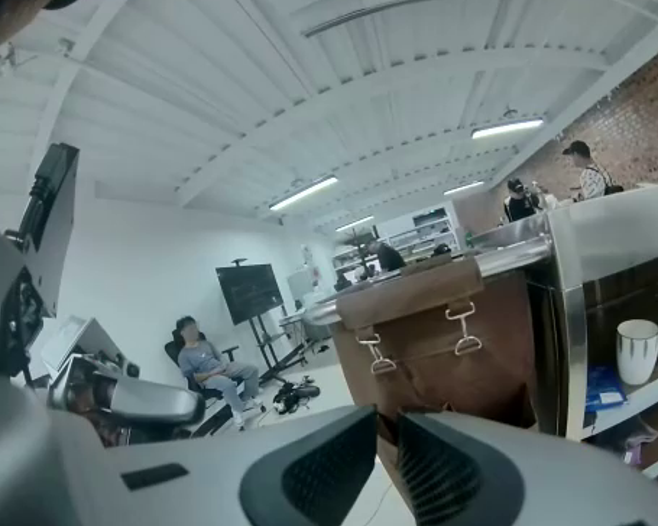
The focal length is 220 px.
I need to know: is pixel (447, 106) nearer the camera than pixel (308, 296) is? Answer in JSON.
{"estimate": true}

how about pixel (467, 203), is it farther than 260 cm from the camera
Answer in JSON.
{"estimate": true}

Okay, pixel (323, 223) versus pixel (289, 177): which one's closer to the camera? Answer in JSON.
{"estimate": "pixel (289, 177)"}

